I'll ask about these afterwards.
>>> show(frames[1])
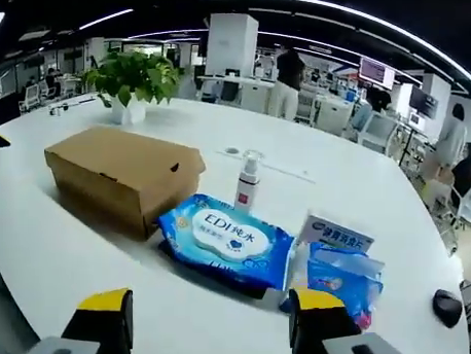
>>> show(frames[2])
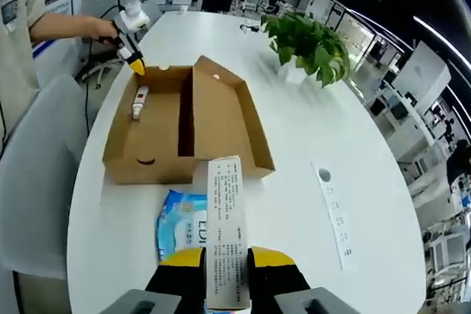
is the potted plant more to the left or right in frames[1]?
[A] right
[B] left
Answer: [B] left
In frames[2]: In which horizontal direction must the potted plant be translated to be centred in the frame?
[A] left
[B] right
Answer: [A] left
